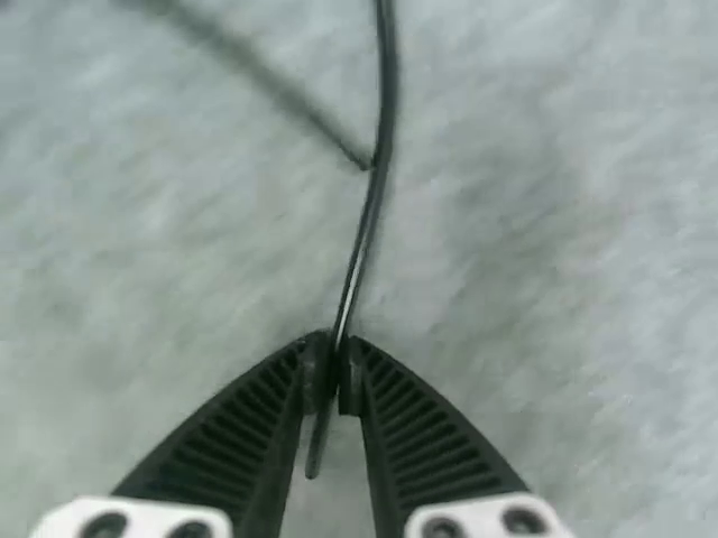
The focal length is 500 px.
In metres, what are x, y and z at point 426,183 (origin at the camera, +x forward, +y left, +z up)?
(0.121, -0.014, 0.021)

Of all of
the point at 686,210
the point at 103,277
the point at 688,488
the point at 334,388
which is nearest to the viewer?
the point at 103,277

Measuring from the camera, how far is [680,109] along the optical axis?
141 millimetres

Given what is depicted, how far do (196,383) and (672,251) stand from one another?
13.7 centimetres

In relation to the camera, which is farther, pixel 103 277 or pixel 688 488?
pixel 688 488

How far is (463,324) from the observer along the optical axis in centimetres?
13.3

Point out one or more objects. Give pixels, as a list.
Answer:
- thin black cord (375, 169)

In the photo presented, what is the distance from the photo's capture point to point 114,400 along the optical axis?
0.109 m

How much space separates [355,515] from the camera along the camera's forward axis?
13.6 cm

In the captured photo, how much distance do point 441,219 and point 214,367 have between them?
0.064 meters

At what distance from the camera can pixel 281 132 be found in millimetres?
107

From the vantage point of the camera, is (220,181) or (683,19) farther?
(683,19)

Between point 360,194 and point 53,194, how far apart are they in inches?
2.41

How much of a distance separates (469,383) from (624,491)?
0.077 m

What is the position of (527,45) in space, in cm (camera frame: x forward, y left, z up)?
(12.2, -3.8, 5.4)

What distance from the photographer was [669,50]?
0.136m

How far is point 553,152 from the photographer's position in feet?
0.428

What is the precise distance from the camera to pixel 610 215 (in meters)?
0.141
